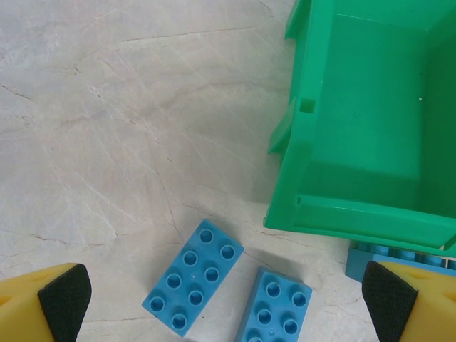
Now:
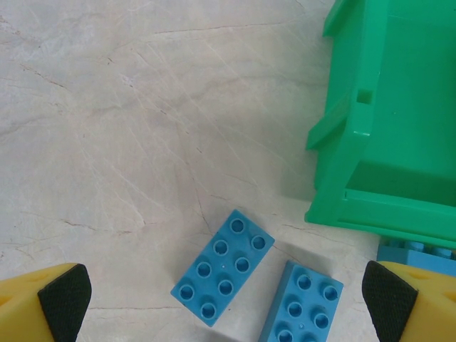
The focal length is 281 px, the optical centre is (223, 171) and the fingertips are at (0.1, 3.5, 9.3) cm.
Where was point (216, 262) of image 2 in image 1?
[186, 273]
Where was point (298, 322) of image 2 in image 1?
[268, 328]
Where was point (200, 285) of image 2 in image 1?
[171, 296]
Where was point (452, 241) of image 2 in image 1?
[414, 244]
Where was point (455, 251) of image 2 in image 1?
[418, 252]
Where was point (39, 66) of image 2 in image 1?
[3, 78]
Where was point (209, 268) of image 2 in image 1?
[179, 279]
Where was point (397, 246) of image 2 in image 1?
[364, 250]
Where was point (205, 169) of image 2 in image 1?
[176, 178]
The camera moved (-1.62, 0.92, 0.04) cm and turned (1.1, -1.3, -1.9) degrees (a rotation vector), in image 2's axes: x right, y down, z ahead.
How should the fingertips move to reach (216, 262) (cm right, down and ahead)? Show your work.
Same point in image 1: (186, 273)
Lens distortion: small
Corrected for the turn = (186, 273) rotated by (-1.1, 1.3, 1.9) degrees = (189, 278)
Parallax in x = 189 - 216 = -27 px
Pixels from centre = 189 - 223 = -34 px
Depth = (focal length × move right - pixels from centre × move ahead) / parallax = (281 × (-1.62) - (-34) × 0.04) / (-27) = (-455.22 - (-1.36)) / (-27) = -453.86 / (-27) = 16.8 cm
Right of the camera = (x - centre x) × depth / focal length = (216 - 223) × 16.8 / 281 = -0.4 cm
Down from the camera = (y - centre y) × depth / focal length = (262 - 171) × 16.8 / 281 = 5.4 cm
From the fingertips = (right, down, depth) - fingertips = (-0.4, 5.4, 16.8) - (0.1, 3.5, 9.3) = (-0.5, 1.9, 7.5) cm
Between the fingers? no
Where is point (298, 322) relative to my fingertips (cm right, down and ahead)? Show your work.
Same point in image 1: (268, 328)
Lens distortion: small
Corrected for the turn = (268, 328) rotated by (-1.1, 1.3, 1.9) degrees = (270, 337)
Parallax in x = 270 - 298 = -28 px
Pixels from centre = 270 - 223 = 47 px
Depth = (focal length × move right - pixels from centre × move ahead) / parallax = (281 × (-1.62) - 47 × 0.04) / (-28) = (-455.22 - 1.88) / (-28) = -457.1 / (-28) = 16.3 cm
Right of the camera = (x - centre x) × depth / focal length = (298 - 223) × 16.3 / 281 = 4.4 cm
Down from the camera = (y - centre y) × depth / focal length = (322 - 171) × 16.3 / 281 = 8.8 cm
From the fingertips = (right, down, depth) - fingertips = (4.4, 8.8, 16.3) - (0.1, 3.5, 9.3) = (4.3, 5.3, 7.0) cm
Between the fingers? no
